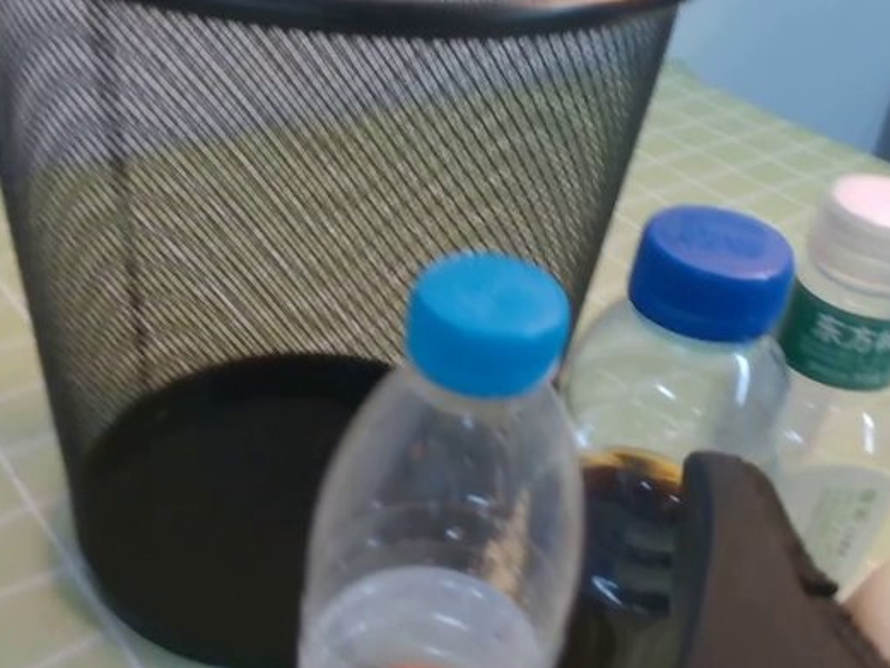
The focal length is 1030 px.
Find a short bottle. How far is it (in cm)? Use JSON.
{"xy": [448, 540], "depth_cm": 22.2}
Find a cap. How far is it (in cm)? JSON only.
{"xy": [713, 270], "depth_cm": 25.2}
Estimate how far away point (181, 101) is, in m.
0.252
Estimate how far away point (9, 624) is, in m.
0.391
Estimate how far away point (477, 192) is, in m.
0.290
